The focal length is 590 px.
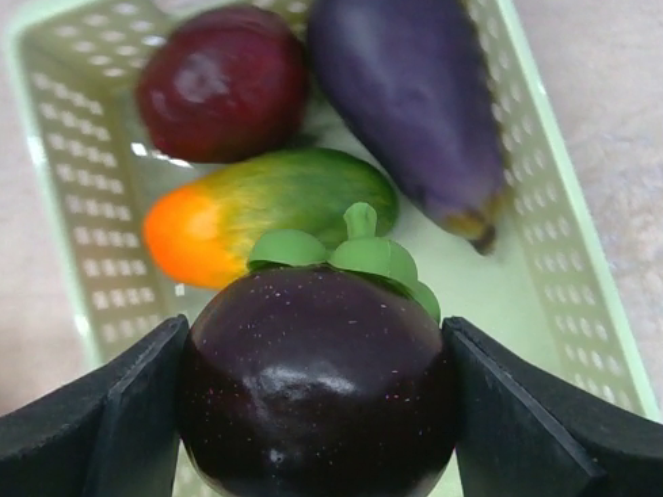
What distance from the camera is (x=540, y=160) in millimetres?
247

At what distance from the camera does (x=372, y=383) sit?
110 millimetres

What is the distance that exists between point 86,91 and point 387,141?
0.527 feet

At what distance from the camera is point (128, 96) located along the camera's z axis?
12.93 inches

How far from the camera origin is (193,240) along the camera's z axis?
0.879 ft

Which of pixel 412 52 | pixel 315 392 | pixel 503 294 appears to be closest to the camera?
pixel 315 392

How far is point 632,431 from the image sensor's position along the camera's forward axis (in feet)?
0.263

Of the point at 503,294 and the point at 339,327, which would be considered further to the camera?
the point at 503,294

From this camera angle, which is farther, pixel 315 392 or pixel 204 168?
pixel 204 168

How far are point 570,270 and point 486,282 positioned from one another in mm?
62

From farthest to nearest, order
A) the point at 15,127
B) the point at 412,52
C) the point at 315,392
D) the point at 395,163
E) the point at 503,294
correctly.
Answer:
the point at 15,127 > the point at 503,294 > the point at 395,163 > the point at 412,52 > the point at 315,392

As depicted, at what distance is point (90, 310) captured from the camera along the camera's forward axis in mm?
245

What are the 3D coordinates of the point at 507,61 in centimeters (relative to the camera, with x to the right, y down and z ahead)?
(7.4, -7.8, 24.5)

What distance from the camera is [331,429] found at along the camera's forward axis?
0.350 feet

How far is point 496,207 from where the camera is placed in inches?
10.96

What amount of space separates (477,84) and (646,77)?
0.115 m

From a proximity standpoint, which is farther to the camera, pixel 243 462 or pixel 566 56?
pixel 566 56

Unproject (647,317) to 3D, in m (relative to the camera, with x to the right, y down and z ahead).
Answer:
(0.163, 0.036, 0.305)

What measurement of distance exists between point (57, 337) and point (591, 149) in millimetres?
310

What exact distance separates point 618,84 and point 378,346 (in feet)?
0.870

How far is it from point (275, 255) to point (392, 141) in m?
0.138

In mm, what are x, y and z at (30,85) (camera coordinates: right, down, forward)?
(-131, -71, 253)

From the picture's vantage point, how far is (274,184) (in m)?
0.266
